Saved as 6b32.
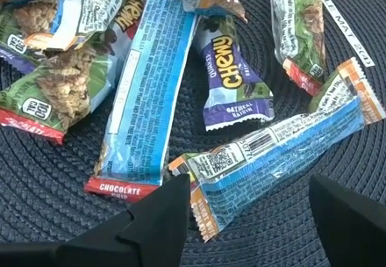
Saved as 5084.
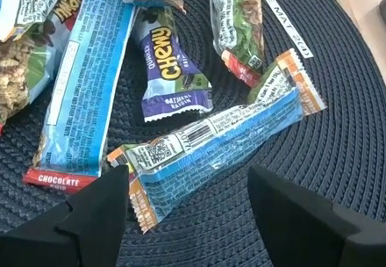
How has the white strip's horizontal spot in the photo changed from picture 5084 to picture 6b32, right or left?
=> right
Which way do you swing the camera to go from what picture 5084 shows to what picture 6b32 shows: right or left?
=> left
